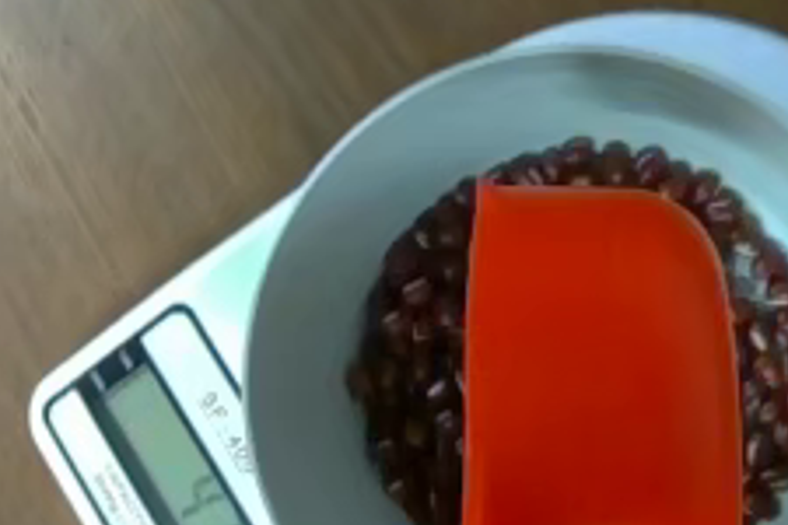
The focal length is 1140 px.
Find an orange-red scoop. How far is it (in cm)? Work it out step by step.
Position in the image: (604, 372)
Endpoints: (467, 424), (736, 432)
Span in pixels = √((736 - 467)² + (432 - 424)²) = 269 px
Actual span ≈ 2.6 cm
Distance = focal length × actual span / span in pixels = 1140 × 2.6 / 269 = 11.0 cm
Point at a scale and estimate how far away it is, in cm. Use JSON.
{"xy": [134, 407], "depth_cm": 28.9}
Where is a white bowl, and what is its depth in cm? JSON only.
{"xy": [527, 99], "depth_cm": 21.9}
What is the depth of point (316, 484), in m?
0.222
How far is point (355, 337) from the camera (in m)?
0.242
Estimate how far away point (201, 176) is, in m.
0.305
